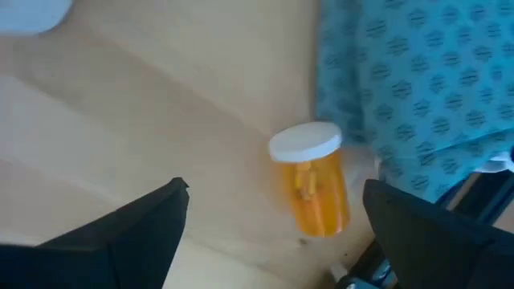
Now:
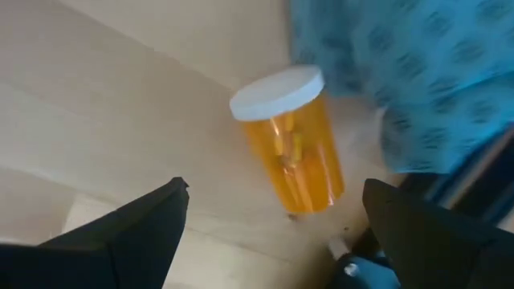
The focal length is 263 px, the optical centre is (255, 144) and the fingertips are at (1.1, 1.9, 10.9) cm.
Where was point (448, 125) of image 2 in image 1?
[429, 174]
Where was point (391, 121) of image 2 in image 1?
[389, 169]
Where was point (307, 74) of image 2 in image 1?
[329, 132]
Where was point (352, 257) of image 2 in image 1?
[351, 278]
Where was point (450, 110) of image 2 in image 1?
[430, 163]
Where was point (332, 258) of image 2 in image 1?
[333, 280]
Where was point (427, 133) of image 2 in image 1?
[416, 179]
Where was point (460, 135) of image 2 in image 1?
[438, 180]
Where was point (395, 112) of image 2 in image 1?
[393, 163]
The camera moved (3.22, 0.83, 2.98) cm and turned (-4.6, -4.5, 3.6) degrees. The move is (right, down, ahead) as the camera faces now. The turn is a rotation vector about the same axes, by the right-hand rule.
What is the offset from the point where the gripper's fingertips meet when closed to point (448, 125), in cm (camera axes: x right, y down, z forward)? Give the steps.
In image 1: (429, 174)
Lens distortion: small
Without the rotation = (429, 174) rotated by (4.6, 4.5, -3.6) degrees = (460, 142)
Shift in y = 142 - 125 = 17 px
Pixels from centre = 142 - 144 = -2 px
Depth = (focal length · move down - pixels from centre · move ahead) / shift = (263 · 0.83 - (-2) · 2.98) / 17 = (218.29 - (-5.96)) / 17 = 224.25 / 17 = 13.2 cm
Right of the camera ≈ 9.9 cm
Down from the camera ≈ -1.0 cm
Offset = (right, down, depth) - fingertips = (9.9, -1.0, 13.2) - (1.1, 1.9, 10.9) = (8.8, -2.9, 2.3) cm
Between the fingers? no
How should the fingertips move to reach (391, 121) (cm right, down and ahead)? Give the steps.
In image 1: (389, 169)
Lens distortion: small
Without the rotation = (389, 169) rotated by (4.6, 4.5, -3.6) degrees = (416, 139)
Shift in x = 416 - 391 = 25 px
Pixels from centre = 416 - 255 = 161 px
Depth = (focal length · move right - pixels from centre · move ahead) / shift = (263 · 3.22 - 161 · 2.98) / 25 = (846.86 - 479.78) / 25 = 367.08 / 25 = 14.7 cm
Right of the camera = (x - centre x) · depth / focal length = (391 - 255) · 14.7 / 263 = 7.6 cm
Down from the camera = (y - centre y) · depth / focal length = (121 - 144) · 14.7 / 263 = -1.3 cm
Offset = (right, down, depth) - fingertips = (7.6, -1.3, 14.7) - (1.1, 1.9, 10.9) = (6.5, -3.2, 3.8) cm
Between the fingers? no
